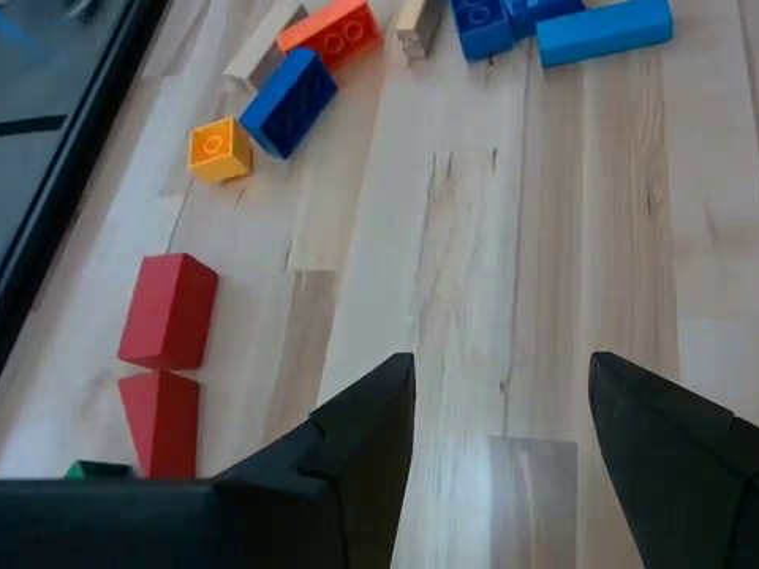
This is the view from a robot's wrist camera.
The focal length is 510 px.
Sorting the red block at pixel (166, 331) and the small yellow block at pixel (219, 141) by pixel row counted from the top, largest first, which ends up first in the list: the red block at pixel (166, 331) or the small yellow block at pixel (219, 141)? The red block.
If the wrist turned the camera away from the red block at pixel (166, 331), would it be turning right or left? Right.
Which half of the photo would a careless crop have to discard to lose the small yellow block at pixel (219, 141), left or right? Left.
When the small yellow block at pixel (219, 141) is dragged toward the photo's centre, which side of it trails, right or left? Left.
